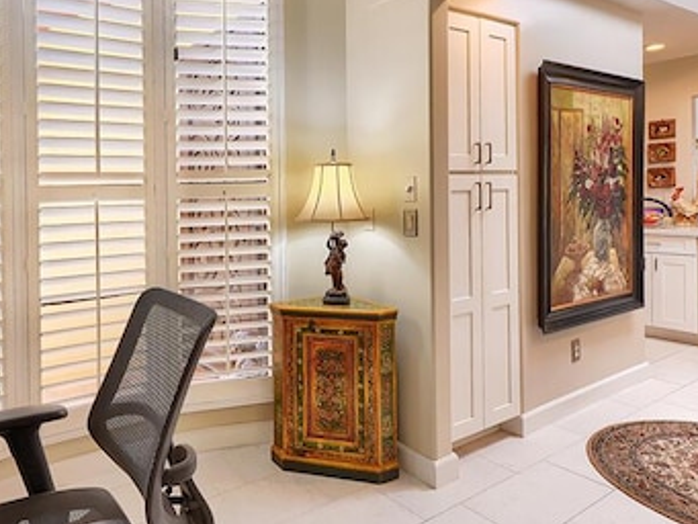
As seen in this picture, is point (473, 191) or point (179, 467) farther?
point (473, 191)

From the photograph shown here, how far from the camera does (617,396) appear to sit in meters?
4.04

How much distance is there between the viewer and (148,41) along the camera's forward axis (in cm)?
246

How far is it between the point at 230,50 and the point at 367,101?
769mm

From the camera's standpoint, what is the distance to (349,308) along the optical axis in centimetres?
274

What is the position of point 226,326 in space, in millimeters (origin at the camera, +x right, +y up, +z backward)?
(-656, -328, -2855)

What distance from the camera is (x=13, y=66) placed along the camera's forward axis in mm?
2082

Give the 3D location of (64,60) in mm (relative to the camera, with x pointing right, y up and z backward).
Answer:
(-1283, 905, -2219)

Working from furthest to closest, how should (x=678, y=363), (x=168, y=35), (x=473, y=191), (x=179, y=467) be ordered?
(x=678, y=363) > (x=473, y=191) > (x=168, y=35) > (x=179, y=467)

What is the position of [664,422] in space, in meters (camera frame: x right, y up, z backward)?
(1.76, -0.89, -3.67)

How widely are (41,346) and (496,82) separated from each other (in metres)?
2.64

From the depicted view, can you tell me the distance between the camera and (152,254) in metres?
2.64

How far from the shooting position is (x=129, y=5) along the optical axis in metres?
2.38

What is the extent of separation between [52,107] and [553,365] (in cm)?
310

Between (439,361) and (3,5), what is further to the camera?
(439,361)

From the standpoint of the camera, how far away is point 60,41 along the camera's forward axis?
2195 millimetres

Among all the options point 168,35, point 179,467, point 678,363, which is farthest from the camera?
point 678,363

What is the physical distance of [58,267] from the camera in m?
2.34

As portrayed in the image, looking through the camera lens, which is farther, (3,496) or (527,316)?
(527,316)

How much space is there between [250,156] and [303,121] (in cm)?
37

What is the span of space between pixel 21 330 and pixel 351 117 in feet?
6.43

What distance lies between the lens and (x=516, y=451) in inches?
128

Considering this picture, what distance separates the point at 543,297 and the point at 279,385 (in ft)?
5.12
